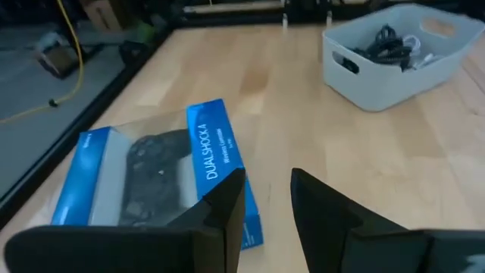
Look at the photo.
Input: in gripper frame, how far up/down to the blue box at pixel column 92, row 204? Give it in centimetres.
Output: down 7.7
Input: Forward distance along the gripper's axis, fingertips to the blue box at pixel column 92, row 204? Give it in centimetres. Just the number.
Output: 9.2
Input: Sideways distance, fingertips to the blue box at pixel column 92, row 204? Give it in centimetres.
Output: left 15.0
